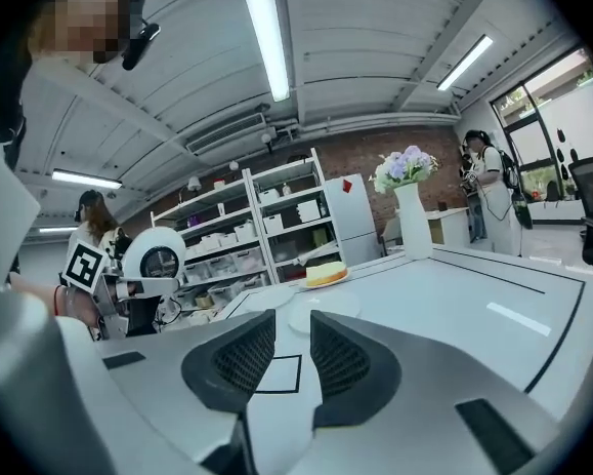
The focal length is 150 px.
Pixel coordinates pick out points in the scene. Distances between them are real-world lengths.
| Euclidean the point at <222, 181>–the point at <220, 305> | 1.9 metres. |
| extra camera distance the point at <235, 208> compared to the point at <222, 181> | 0.5 metres. |
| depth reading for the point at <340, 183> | 2.0 metres. |
